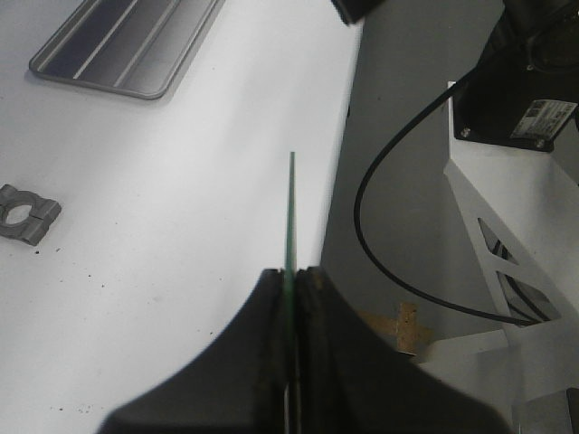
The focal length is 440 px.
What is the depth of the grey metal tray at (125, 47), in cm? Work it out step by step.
True span ≈ 16.1 cm
Edge pixels: (41, 49), (197, 49)
Span in pixels = 197 − 41 = 156 px
Distance = focal length × true span ÷ span in pixels = 440 × 16.1 ÷ 156 = 45.4 cm
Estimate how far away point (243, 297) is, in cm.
33.4
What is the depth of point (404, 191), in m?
1.292
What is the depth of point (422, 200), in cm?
127.5
